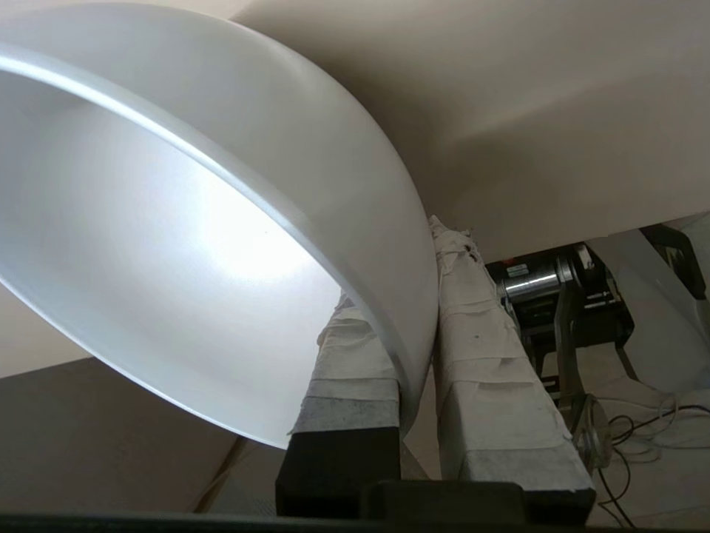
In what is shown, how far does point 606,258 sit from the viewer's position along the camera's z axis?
87.3 cm

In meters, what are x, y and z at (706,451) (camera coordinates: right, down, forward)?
(1.119, 0.589, 1.457)

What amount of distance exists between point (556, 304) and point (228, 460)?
2.981 ft

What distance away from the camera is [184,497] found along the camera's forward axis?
45.50 inches

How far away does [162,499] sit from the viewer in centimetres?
111.4

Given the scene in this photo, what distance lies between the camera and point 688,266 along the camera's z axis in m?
0.881

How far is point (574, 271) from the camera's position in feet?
3.281

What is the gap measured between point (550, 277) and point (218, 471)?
3.115 ft

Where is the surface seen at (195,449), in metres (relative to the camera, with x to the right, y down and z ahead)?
(-0.398, 0.461, 1.213)

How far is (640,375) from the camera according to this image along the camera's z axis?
1044mm

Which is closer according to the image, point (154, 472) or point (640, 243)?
point (640, 243)

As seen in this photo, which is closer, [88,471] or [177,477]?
[88,471]

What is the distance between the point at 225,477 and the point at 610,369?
110.8cm

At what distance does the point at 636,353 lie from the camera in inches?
39.66

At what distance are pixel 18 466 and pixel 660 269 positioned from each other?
49.17 inches

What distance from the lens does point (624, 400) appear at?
1.412 meters

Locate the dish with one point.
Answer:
(157, 245)

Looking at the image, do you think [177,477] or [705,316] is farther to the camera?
[177,477]
